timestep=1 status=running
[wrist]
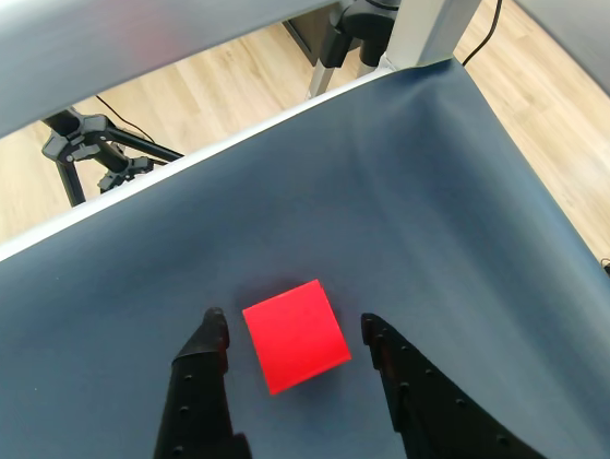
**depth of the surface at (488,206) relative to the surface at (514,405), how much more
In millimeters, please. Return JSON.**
{"result_mm": 31}

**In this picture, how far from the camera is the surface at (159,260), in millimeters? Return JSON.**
{"result_mm": 170}

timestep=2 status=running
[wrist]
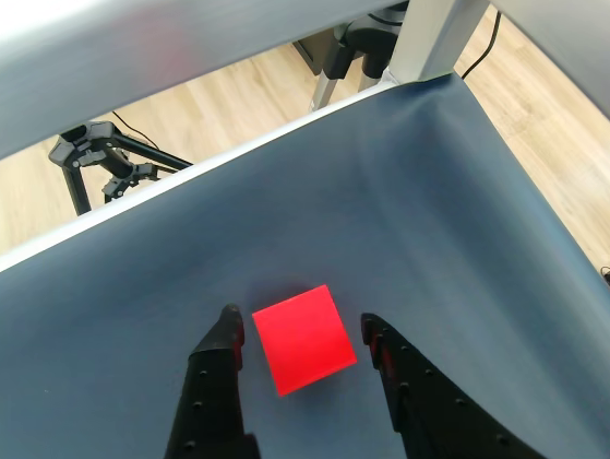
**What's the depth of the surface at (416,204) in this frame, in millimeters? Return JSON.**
{"result_mm": 180}

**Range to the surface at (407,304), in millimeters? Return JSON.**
{"result_mm": 163}

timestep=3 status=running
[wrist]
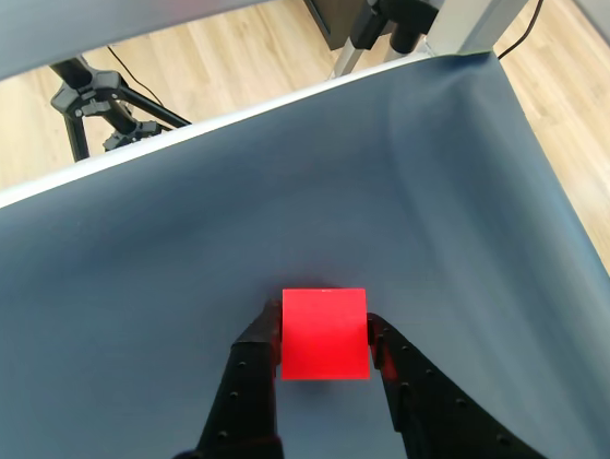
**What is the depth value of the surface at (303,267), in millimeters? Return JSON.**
{"result_mm": 181}

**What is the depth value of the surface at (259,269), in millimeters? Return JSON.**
{"result_mm": 179}

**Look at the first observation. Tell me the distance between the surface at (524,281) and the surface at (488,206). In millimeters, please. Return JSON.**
{"result_mm": 53}

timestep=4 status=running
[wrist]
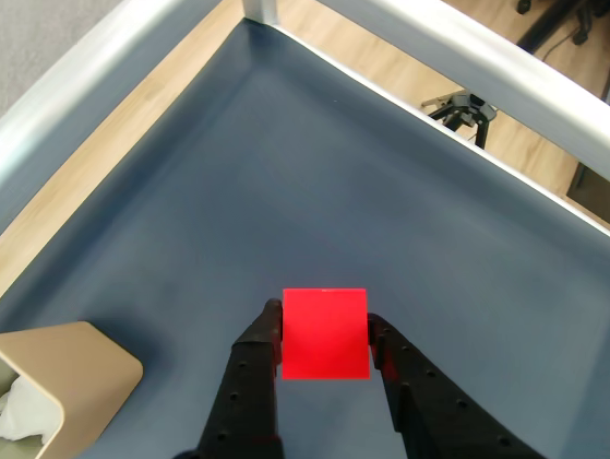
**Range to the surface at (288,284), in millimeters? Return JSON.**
{"result_mm": 234}

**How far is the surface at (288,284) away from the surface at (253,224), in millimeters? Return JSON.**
{"result_mm": 62}

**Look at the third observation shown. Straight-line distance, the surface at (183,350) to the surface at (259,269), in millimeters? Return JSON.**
{"result_mm": 66}

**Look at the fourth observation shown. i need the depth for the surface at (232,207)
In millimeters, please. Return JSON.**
{"result_mm": 242}

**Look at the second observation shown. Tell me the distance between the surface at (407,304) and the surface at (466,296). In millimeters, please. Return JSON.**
{"result_mm": 38}

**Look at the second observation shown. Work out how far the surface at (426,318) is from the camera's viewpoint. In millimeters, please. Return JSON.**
{"result_mm": 161}

